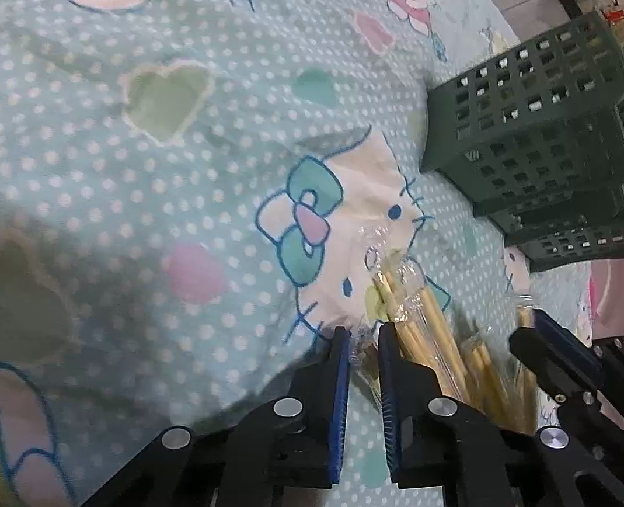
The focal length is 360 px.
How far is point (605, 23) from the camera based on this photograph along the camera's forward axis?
108mm

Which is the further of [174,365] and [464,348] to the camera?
[464,348]

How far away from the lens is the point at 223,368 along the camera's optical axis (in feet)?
0.318

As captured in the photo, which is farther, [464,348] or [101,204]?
[464,348]

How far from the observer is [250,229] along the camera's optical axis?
0.110 meters

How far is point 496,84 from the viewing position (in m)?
0.163

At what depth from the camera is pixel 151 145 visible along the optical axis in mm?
94

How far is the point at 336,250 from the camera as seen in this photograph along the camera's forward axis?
131 mm

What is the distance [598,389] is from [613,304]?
21.90 inches

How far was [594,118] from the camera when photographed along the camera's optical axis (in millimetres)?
116

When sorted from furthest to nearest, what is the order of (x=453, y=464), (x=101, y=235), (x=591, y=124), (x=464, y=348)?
1. (x=464, y=348)
2. (x=591, y=124)
3. (x=101, y=235)
4. (x=453, y=464)

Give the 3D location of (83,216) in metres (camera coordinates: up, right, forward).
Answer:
(0.009, -0.060, 0.079)

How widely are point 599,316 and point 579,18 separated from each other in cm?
60.1

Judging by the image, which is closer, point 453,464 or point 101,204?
point 453,464

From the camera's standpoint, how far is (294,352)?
4.42 inches

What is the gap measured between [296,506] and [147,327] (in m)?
0.076

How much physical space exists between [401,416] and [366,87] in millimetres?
145

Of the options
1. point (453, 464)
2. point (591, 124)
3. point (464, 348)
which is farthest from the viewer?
point (464, 348)

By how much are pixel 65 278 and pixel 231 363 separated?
0.171 ft

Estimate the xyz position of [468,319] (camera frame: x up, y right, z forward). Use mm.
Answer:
(-37, 85, 182)

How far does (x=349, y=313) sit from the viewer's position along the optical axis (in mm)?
130

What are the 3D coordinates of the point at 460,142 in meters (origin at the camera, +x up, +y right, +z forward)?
(0.058, 0.076, 0.169)

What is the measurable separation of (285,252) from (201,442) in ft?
0.213
